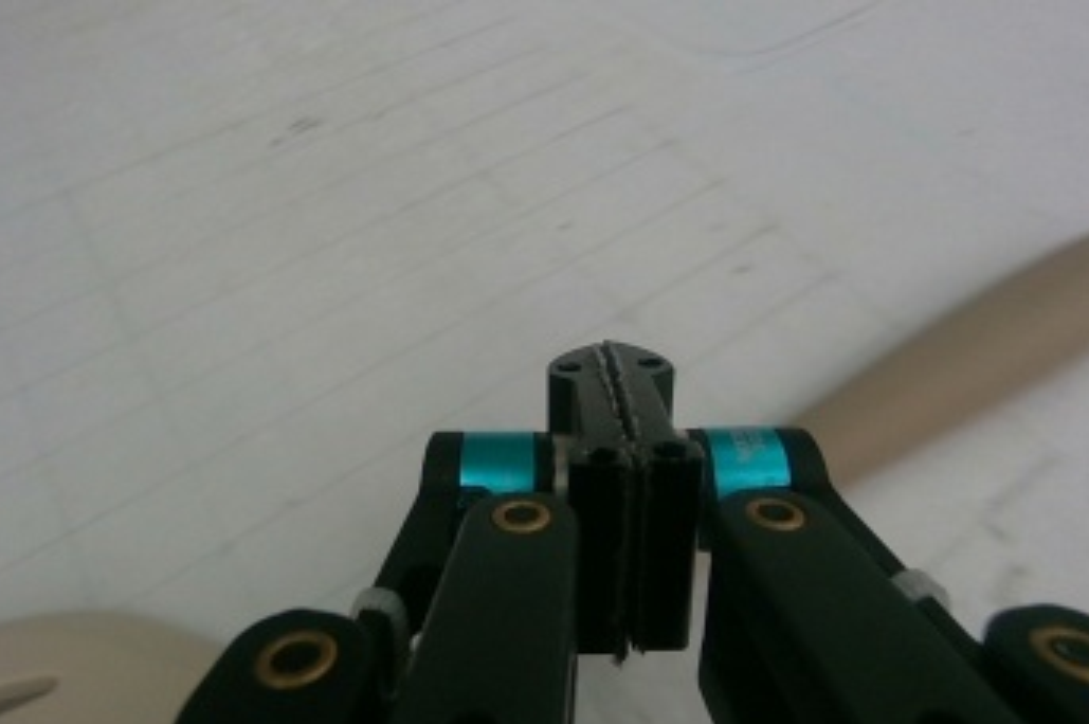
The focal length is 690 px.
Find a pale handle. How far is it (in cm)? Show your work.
Pixel: (1039, 319)
Opposite edges: (979, 299), (1030, 383)
Apparent size = √((1030 − 979)² + (383 − 299)²) = 98 px
Physical size ≈ 2.2 cm
Depth = focal length × physical size ÷ apparent size = 690 × 2.2 ÷ 98 = 15.5 cm
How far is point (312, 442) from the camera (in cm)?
13.9
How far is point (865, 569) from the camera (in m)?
0.061
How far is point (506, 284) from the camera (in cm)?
16.2
